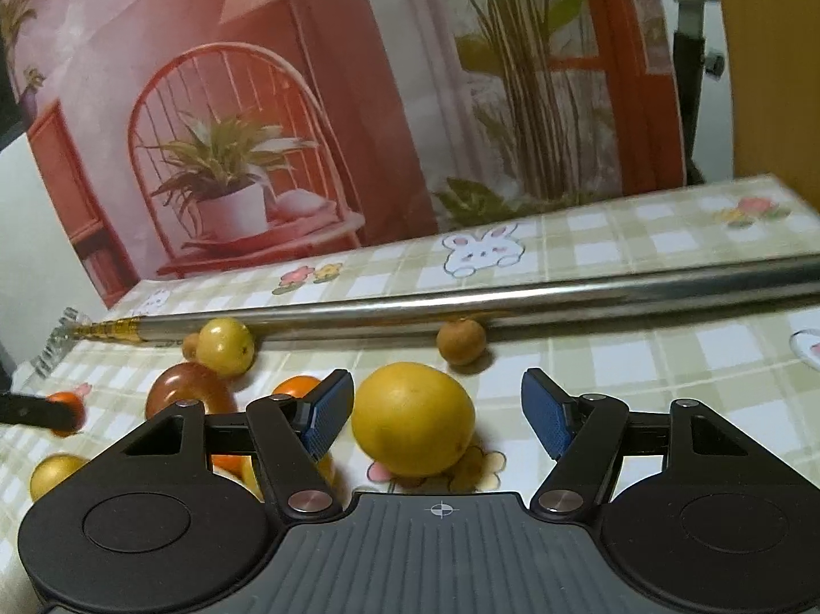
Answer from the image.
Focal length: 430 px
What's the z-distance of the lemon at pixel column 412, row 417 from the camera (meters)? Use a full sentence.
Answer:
The lemon at pixel column 412, row 417 sits 0.179m from the camera.
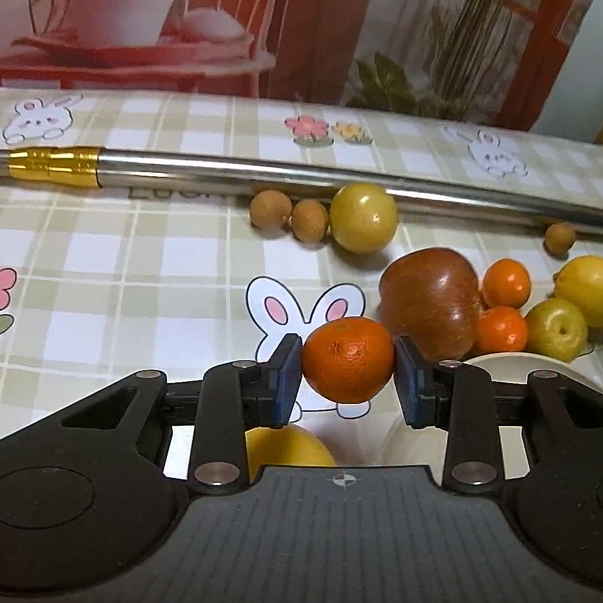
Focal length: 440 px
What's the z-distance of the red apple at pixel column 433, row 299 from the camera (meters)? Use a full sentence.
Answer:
The red apple at pixel column 433, row 299 sits 0.222m from the camera.
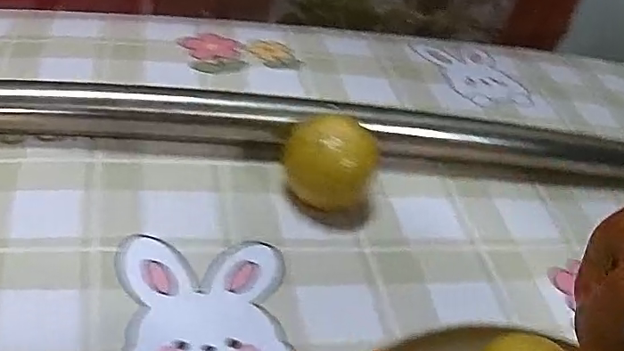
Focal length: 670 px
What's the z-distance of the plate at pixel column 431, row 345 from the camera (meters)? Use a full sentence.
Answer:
The plate at pixel column 431, row 345 sits 0.267m from the camera.
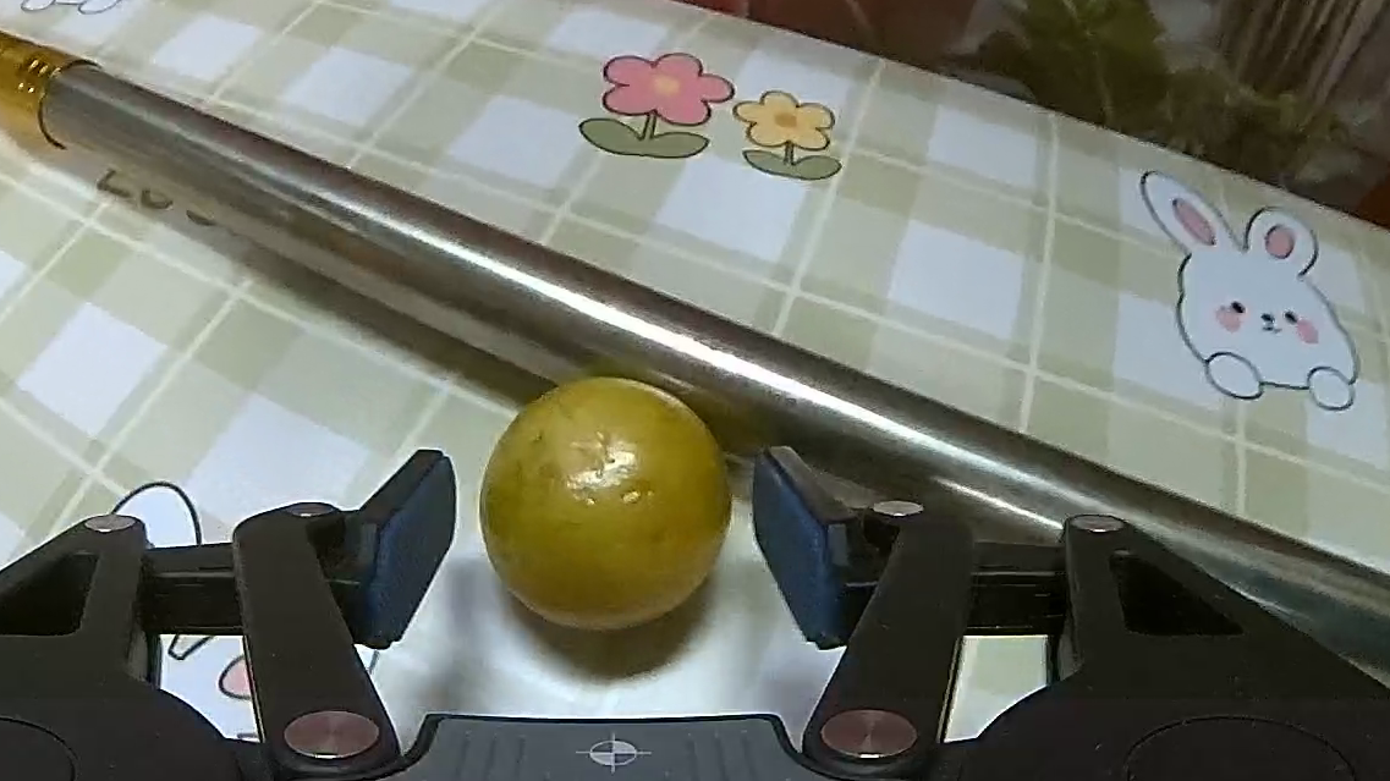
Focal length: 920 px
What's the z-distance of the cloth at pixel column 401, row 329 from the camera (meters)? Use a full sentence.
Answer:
The cloth at pixel column 401, row 329 sits 0.226m from the camera.
